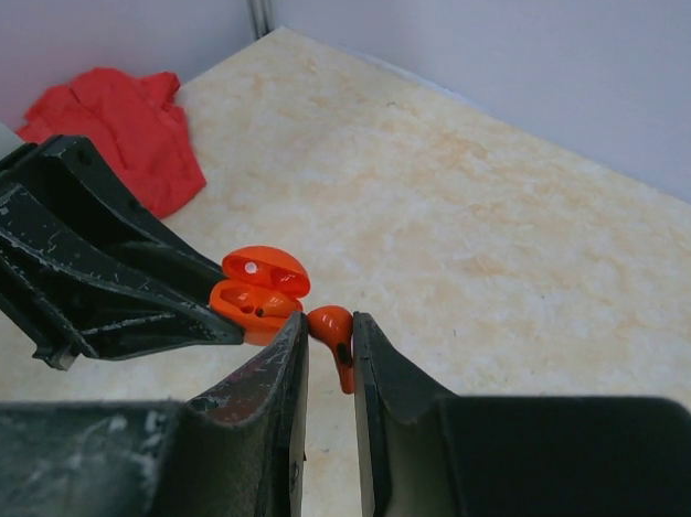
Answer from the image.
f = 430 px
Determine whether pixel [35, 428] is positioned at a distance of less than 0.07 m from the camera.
Yes
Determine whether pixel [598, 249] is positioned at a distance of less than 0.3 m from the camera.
No
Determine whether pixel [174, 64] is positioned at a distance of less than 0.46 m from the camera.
No
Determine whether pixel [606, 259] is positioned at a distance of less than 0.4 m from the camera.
No
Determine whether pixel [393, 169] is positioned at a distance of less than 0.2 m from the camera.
No
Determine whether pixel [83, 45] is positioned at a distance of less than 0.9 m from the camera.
Yes
